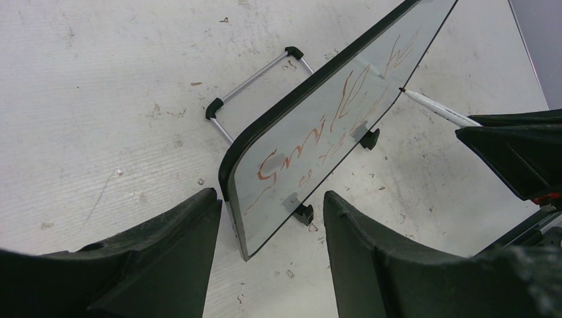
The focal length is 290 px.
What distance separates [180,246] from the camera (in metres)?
0.093

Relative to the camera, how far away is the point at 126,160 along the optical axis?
0.279 m

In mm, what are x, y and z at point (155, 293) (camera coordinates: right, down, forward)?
(-33, 35, 75)

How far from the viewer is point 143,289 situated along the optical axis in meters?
0.069

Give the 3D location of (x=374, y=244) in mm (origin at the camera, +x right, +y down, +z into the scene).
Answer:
(25, 22, 77)

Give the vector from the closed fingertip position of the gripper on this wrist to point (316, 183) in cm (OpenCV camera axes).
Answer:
(4.6, 0.6, 16.7)

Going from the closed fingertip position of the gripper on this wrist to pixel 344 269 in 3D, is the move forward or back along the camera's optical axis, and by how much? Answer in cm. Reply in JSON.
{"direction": "back", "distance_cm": 5.3}

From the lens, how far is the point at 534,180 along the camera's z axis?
244 mm

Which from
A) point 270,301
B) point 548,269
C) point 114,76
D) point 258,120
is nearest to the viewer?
point 548,269

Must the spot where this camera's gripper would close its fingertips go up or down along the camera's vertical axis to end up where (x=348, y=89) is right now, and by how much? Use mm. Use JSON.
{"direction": "up", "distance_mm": 62}

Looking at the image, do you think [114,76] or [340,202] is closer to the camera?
[340,202]

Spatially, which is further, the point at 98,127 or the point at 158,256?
the point at 98,127

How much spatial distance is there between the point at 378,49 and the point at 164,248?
15.7 centimetres

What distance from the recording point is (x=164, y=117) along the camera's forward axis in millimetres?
300

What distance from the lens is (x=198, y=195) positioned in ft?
0.425

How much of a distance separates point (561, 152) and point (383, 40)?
18.5 centimetres

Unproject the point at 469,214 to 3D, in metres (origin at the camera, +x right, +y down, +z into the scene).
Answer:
(0.308, 0.084, 0.460)

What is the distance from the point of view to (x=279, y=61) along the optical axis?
366 mm

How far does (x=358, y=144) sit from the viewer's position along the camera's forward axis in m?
0.395

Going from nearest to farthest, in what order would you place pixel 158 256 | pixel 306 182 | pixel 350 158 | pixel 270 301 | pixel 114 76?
pixel 158 256, pixel 306 182, pixel 114 76, pixel 270 301, pixel 350 158

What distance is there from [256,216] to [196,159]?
0.439 feet

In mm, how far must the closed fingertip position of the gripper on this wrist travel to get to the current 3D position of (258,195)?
23

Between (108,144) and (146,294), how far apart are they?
249 millimetres

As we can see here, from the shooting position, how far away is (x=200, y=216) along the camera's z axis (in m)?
0.114

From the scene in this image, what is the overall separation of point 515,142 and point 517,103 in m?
0.443

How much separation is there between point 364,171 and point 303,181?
16.9cm

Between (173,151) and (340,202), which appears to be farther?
(173,151)
